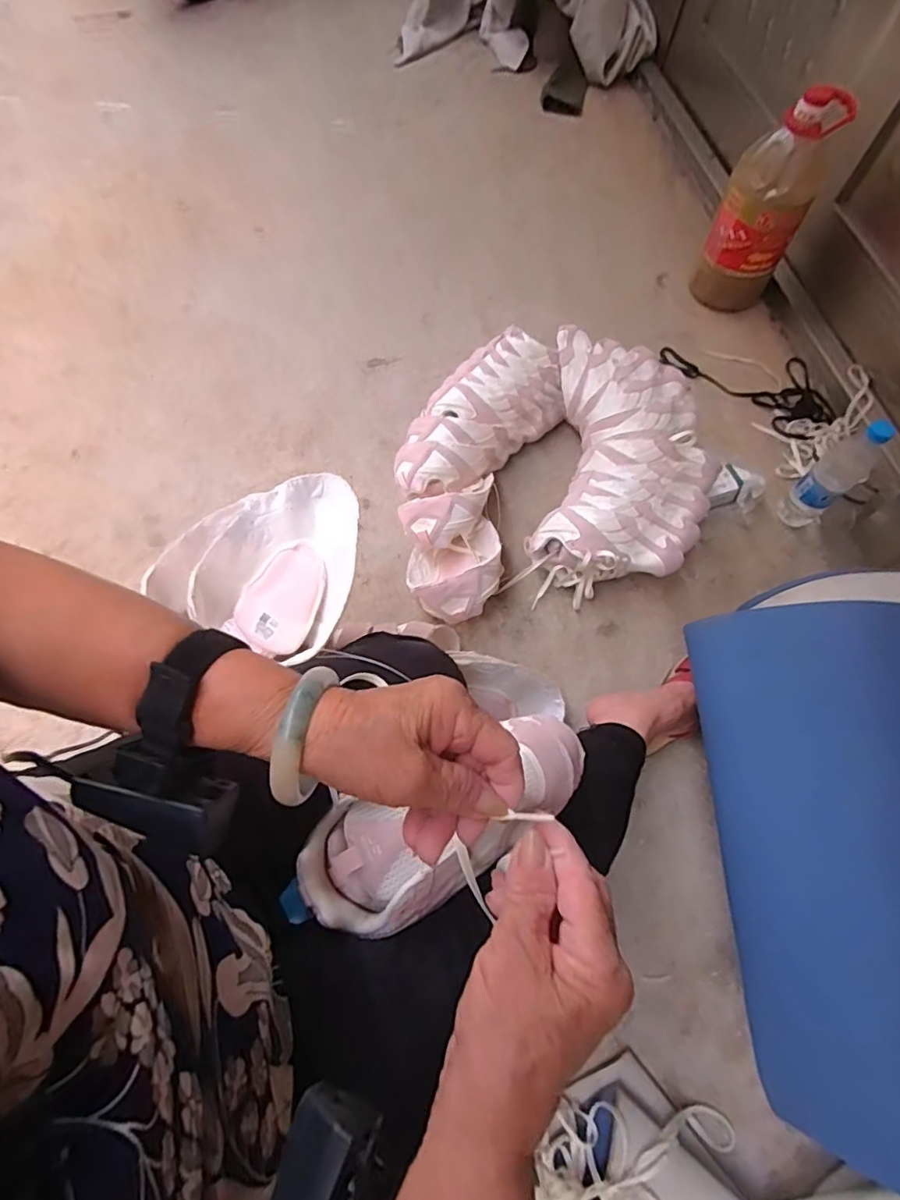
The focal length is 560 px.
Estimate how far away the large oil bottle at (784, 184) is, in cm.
104.6
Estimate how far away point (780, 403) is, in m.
1.096
